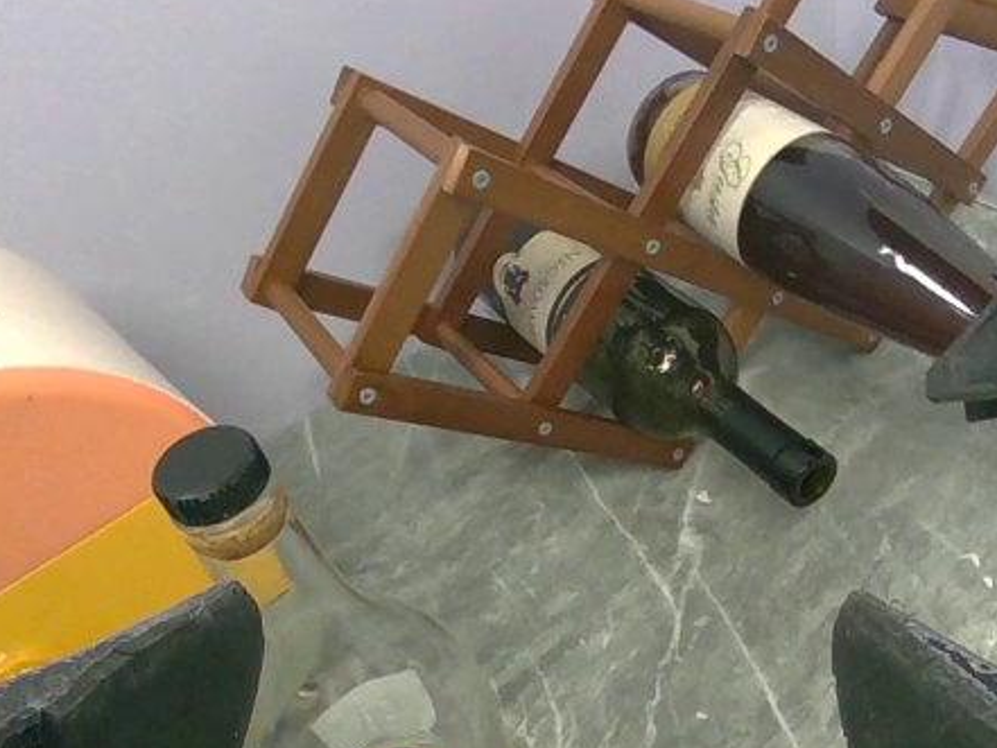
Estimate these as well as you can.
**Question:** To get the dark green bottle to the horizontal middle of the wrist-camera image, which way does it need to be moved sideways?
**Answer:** Left.

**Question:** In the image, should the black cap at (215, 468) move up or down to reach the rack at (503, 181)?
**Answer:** Up.

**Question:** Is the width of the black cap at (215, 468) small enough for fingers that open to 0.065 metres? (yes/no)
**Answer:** Yes.

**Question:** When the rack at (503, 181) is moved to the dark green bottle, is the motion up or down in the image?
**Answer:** Down.

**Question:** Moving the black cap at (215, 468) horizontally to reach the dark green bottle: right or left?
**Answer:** Right.

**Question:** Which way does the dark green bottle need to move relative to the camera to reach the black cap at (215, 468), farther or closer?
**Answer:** Closer.

